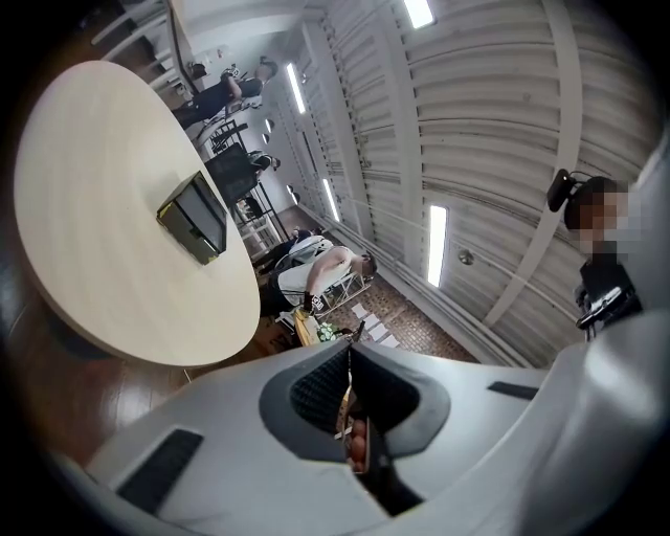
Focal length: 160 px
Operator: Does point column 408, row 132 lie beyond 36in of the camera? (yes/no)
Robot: yes
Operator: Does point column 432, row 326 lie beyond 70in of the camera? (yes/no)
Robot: yes
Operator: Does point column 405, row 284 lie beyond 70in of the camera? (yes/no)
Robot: yes
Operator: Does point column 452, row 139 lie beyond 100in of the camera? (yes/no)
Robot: no
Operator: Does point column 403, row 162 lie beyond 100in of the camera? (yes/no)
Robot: no
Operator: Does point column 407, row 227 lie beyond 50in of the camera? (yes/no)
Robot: yes
